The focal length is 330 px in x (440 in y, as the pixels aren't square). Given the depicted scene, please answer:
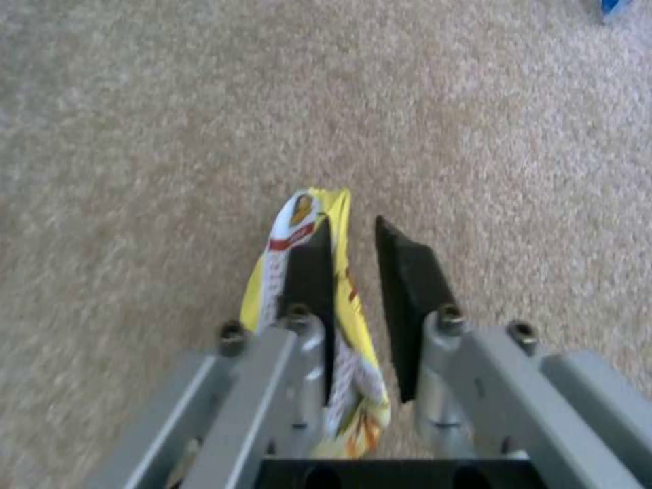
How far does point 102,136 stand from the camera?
0.19 metres

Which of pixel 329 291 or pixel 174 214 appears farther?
pixel 174 214

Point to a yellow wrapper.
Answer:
(340, 286)

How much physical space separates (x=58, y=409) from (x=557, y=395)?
179mm

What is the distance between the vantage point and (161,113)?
19.8 centimetres

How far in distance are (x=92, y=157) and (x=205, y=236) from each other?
7.7 cm

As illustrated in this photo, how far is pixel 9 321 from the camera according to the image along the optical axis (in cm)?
15.0

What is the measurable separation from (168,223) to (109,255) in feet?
0.10

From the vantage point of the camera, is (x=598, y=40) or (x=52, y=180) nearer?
(x=52, y=180)

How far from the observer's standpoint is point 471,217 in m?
0.19

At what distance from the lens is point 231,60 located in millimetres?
218

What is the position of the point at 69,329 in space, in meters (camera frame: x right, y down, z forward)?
(-0.120, 0.030, 0.150)

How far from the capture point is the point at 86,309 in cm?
15.4

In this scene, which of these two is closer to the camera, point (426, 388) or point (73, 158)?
point (426, 388)

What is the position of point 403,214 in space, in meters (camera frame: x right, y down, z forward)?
(0.042, -0.012, 0.186)

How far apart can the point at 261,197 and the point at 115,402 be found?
0.325 ft

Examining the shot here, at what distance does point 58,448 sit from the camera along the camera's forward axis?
133mm

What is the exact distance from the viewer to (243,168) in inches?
7.42
